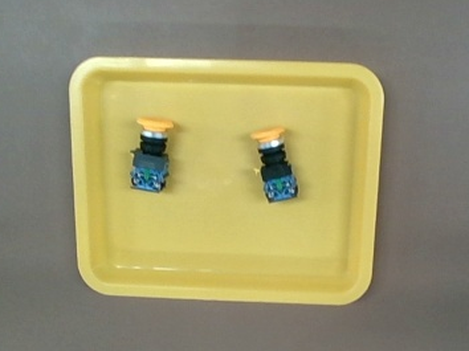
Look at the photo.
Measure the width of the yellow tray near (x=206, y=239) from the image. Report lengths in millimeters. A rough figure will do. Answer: 331
